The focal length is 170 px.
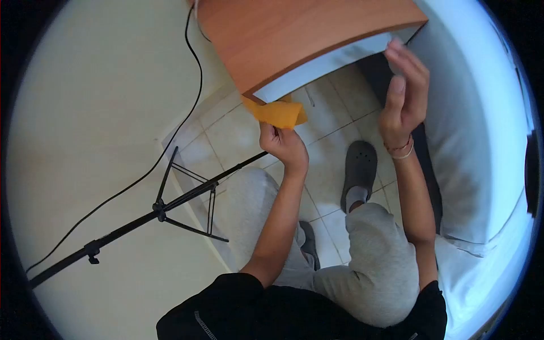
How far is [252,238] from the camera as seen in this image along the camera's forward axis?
424 mm

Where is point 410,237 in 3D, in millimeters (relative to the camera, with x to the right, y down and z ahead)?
(294, 135, 264)

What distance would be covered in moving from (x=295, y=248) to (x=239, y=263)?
0.572 feet

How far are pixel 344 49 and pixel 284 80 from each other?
0.12 metres

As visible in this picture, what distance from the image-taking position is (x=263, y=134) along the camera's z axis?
30.2 cm

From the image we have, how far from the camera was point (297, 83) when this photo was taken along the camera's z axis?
24.3cm

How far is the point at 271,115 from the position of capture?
0.26m

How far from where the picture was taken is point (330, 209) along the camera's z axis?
0.69 metres

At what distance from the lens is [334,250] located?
704mm

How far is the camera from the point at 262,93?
0.25 meters

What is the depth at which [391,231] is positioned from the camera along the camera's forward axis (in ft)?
0.84

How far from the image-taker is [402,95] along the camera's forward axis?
0.14 m

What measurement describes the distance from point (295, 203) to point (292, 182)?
0.05 meters

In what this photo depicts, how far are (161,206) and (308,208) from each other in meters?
0.56

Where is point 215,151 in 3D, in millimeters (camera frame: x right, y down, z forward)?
(-264, -104, 774)

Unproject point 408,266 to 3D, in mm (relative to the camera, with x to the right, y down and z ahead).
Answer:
(212, 144, 179)

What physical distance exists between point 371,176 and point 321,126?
27.2 centimetres
